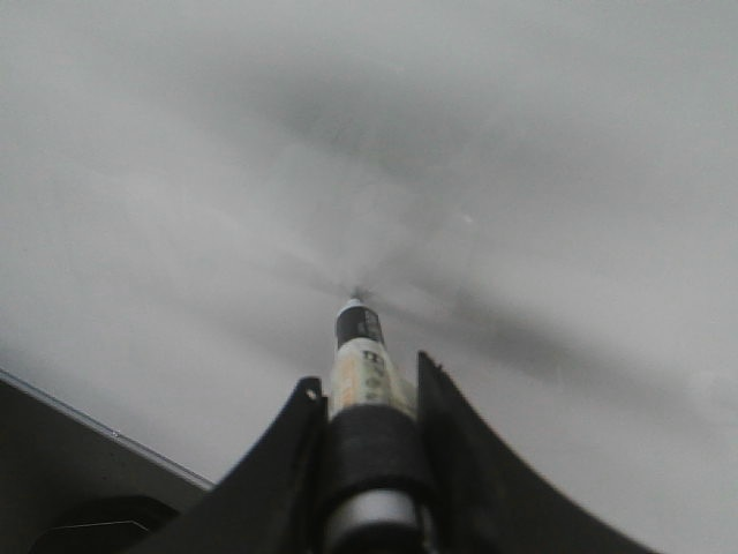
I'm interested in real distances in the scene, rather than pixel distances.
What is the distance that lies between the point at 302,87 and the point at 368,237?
0.059 m

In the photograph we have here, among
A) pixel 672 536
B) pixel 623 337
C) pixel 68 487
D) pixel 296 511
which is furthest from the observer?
pixel 68 487

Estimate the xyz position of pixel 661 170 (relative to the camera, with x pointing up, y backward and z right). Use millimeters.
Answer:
(31, -192, 99)

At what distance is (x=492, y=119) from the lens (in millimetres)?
192

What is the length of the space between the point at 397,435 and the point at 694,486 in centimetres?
19.0

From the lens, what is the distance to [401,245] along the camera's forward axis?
21.5cm

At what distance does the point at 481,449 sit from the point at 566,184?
0.138 metres

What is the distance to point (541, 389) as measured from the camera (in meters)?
0.221

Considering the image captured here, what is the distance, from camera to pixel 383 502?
7.2 centimetres

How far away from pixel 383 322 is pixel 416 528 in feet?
0.544

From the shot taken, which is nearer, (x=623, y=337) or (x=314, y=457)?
(x=314, y=457)

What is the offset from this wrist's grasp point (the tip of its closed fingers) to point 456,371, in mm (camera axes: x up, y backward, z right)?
(-11, -113, 34)

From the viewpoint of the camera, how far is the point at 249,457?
0.275 feet

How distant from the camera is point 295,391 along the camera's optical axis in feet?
0.356

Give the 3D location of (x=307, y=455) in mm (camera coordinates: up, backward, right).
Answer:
(-29, -85, -9)

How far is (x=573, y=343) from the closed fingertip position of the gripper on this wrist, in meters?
0.121

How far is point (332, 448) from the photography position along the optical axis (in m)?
0.086

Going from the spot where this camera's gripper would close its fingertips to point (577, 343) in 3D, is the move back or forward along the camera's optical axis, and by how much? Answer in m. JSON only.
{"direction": "forward", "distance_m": 0.095}

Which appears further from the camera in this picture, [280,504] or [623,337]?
[623,337]

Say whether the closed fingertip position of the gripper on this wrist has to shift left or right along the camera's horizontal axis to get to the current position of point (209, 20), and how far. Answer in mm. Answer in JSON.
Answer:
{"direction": "left", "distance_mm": 56}

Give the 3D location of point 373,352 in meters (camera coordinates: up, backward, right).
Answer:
(-0.021, -0.134, 0.002)

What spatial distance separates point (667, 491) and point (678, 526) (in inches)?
0.75

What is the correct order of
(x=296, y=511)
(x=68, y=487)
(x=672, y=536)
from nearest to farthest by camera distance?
(x=296, y=511)
(x=672, y=536)
(x=68, y=487)

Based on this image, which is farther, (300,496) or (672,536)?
(672,536)

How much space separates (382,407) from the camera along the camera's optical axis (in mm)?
96

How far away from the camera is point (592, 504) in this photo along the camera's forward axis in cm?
23.6
